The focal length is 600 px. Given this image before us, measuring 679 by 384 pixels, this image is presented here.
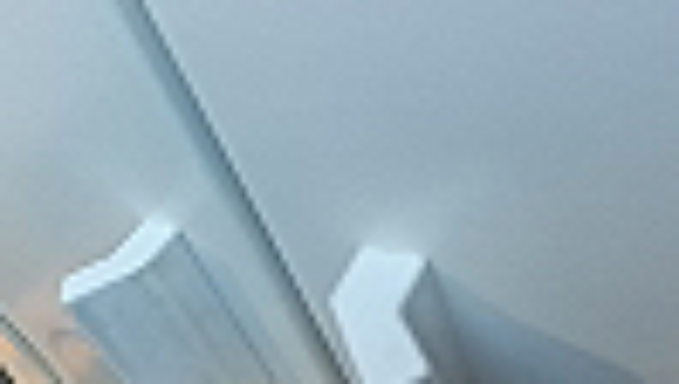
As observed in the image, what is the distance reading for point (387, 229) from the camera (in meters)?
0.12

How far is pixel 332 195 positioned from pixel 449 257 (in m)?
0.03

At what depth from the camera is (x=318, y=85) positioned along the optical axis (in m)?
0.10

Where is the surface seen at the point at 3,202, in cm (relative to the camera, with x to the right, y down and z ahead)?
(-13.6, 0.4, 22.7)

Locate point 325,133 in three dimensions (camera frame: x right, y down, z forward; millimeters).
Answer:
(-3, -11, 109)

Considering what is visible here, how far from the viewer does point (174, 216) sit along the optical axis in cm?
15.7

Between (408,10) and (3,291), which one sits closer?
(408,10)

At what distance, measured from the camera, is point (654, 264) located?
9.3 centimetres

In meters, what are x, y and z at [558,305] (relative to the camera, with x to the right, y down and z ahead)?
(0.037, 0.019, 0.107)

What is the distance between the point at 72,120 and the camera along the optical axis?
15.5cm

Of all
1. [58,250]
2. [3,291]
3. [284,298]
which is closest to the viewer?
[284,298]

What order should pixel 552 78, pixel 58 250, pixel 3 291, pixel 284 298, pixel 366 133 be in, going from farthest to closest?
pixel 3 291
pixel 58 250
pixel 284 298
pixel 366 133
pixel 552 78

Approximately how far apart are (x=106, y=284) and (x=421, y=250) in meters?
0.08

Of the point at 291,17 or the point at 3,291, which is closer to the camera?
the point at 291,17

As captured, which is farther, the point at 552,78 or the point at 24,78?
the point at 24,78

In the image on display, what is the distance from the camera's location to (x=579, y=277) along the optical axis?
0.333 ft

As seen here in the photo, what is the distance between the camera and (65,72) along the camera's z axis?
0.14 metres

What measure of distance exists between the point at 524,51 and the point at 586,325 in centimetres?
5.1

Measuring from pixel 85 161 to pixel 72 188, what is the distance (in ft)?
0.07

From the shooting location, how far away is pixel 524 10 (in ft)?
0.25

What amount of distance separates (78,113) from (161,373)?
74mm

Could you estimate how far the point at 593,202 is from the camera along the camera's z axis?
0.299ft

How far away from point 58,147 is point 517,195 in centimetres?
13.4
